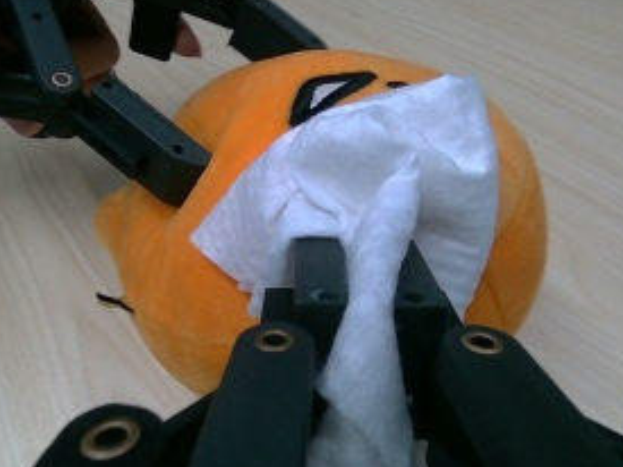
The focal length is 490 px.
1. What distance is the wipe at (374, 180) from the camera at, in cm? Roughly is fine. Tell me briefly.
About 9 centimetres.
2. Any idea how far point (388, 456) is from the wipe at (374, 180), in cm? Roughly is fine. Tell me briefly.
roughly 5 centimetres
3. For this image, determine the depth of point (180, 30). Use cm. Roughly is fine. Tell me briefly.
That's 20 centimetres.
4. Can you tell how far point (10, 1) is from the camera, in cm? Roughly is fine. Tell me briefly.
Estimated at 14 centimetres.
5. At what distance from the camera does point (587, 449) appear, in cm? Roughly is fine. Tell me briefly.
Approximately 5 centimetres.
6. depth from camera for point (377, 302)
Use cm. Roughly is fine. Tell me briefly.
It's about 8 centimetres away.
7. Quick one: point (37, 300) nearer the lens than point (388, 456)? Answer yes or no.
No.
